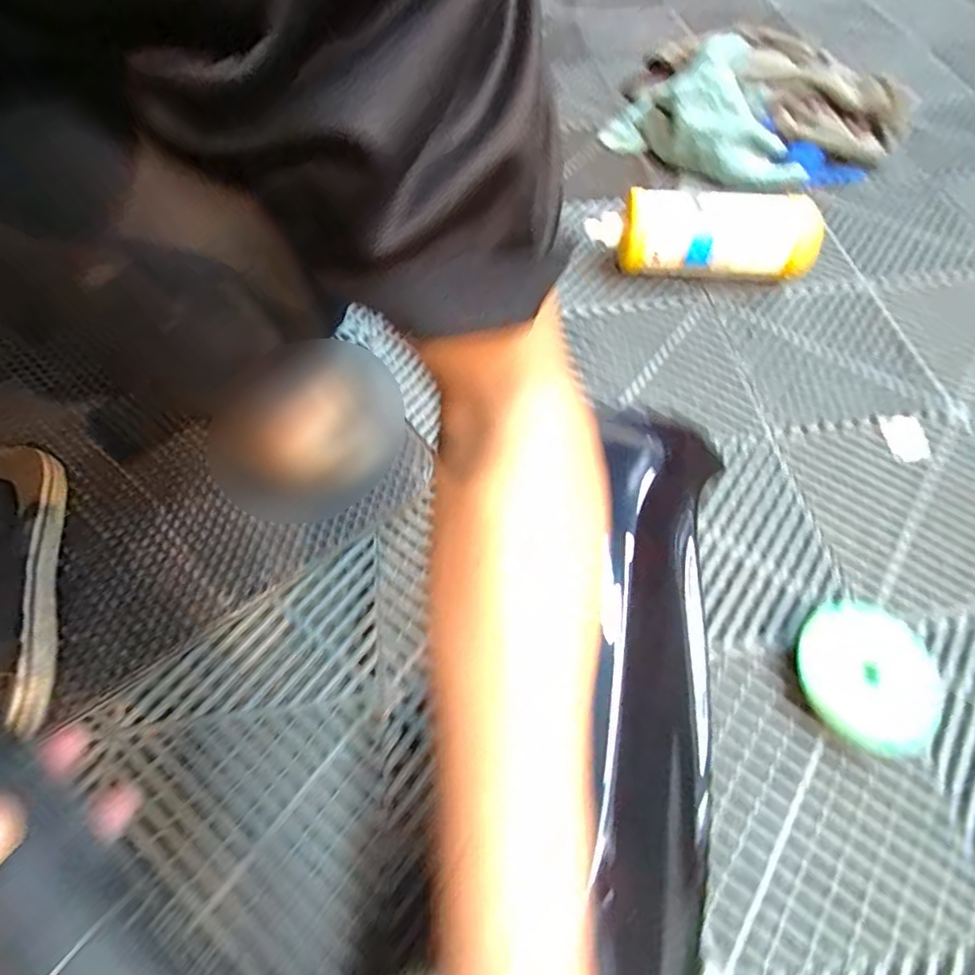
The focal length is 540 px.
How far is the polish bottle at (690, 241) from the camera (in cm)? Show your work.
Edge pixels: (584, 228), (825, 238)
Physical size ≈ 28.1 cm
Size in pixels = √((825 - 584)² + (238 - 228)²) = 241 px
Depth = focal length × physical size / size in pixels = 540 × 28.1 / 241 = 63.0 cm
